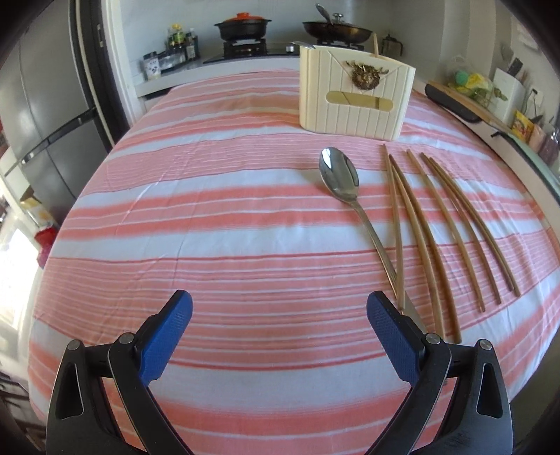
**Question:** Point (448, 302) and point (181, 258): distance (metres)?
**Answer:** 0.218 metres

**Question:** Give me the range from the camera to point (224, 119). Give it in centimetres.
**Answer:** 31.7 centimetres

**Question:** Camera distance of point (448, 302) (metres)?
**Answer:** 0.125 metres

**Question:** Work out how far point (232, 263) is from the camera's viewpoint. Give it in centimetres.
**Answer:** 15.7 centimetres

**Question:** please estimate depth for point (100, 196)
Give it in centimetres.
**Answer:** 21.7 centimetres

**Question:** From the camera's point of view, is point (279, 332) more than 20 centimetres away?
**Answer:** no

